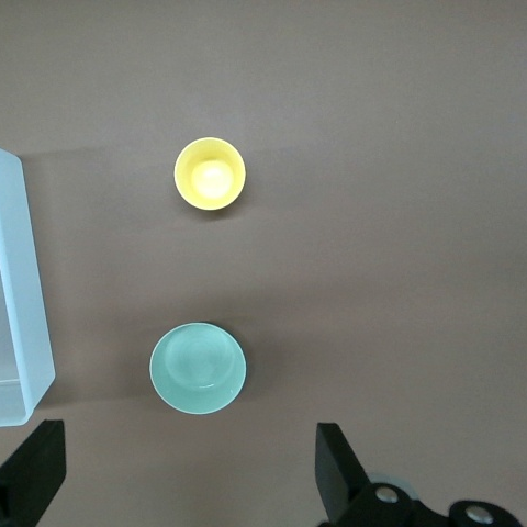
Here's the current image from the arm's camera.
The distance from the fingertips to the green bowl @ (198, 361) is 41.3 centimeters.
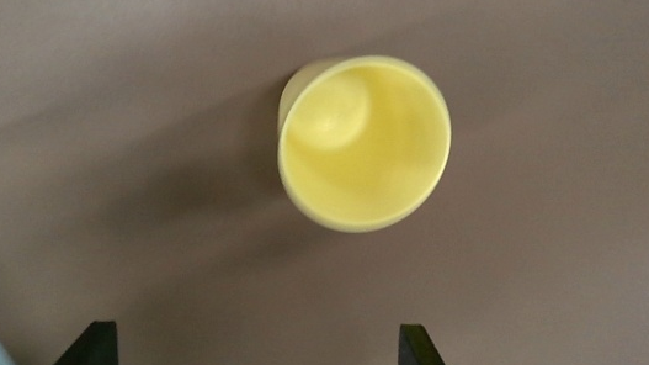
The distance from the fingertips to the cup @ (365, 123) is 15.2 centimeters.
